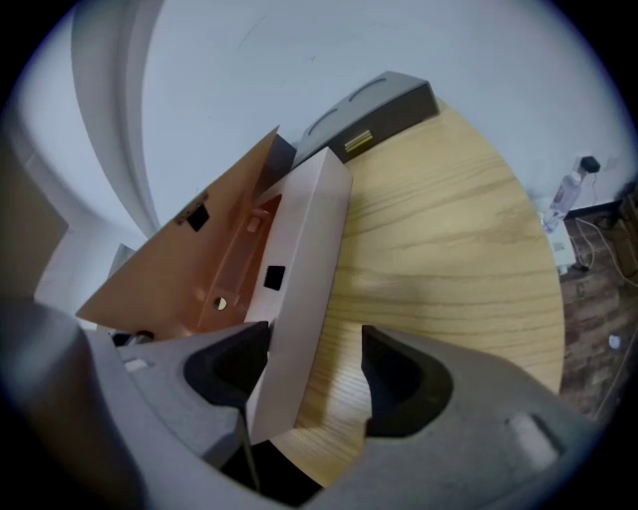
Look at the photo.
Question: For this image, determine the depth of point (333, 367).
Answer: Roughly 11.2 cm.

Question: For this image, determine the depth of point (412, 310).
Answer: Roughly 9.1 cm.

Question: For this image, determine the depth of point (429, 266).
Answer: Roughly 9.3 cm.

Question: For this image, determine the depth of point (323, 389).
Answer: Roughly 10.8 cm.

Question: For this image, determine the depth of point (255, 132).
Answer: Roughly 34.1 cm.

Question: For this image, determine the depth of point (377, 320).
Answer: Roughly 10.5 cm.

